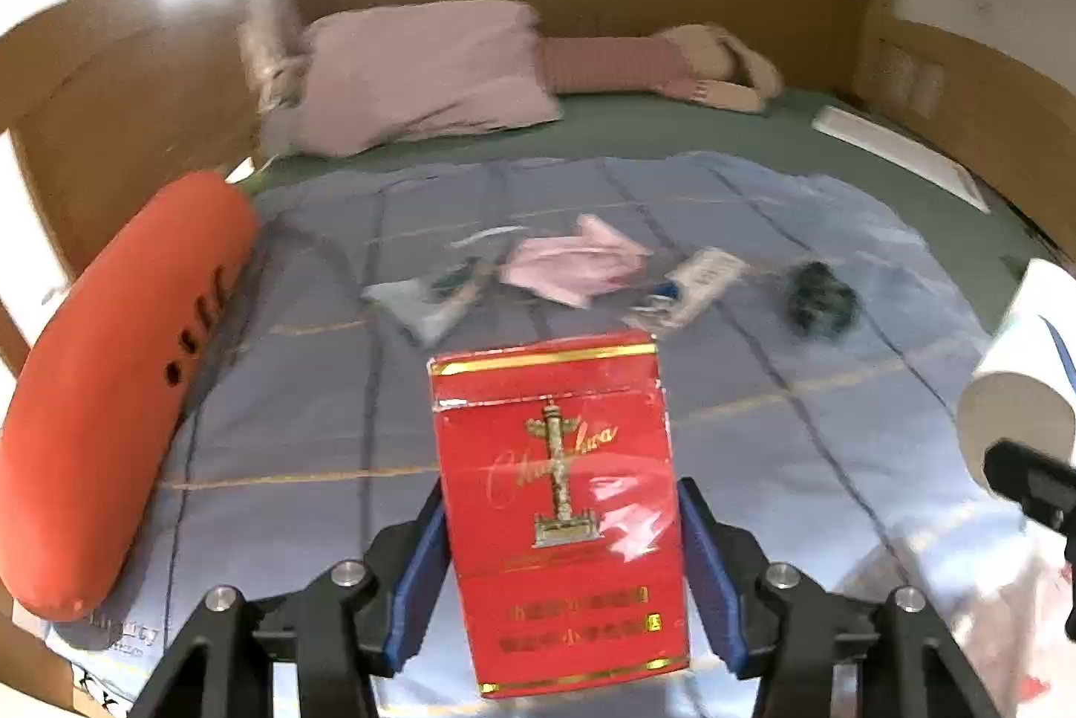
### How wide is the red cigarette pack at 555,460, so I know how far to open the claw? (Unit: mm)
About 54 mm, judging by the image.

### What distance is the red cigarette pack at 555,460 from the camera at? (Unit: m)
It's roughly 0.103 m from the lens.

